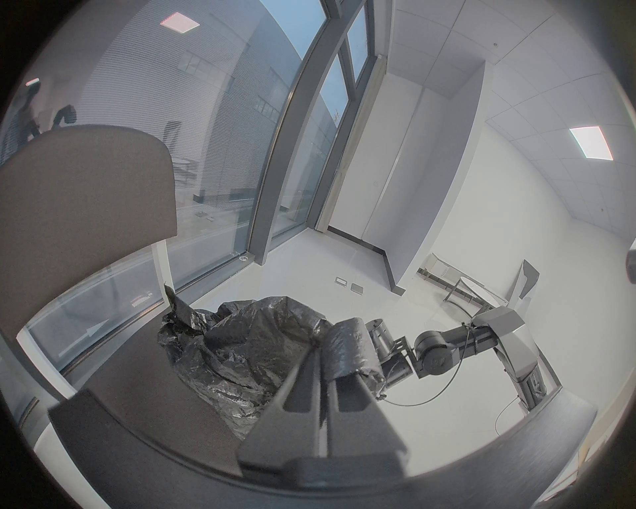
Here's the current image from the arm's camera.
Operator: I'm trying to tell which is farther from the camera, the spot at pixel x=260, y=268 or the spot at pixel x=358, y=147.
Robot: The spot at pixel x=358, y=147
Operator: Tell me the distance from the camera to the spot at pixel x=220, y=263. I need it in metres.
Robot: 1.10 m
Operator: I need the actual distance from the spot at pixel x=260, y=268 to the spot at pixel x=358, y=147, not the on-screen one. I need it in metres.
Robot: 2.30 m
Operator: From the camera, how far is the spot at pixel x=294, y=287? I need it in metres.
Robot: 1.30 m
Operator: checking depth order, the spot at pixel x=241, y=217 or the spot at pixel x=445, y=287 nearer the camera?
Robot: The spot at pixel x=241, y=217
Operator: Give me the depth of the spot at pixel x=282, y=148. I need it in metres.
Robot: 1.01 m
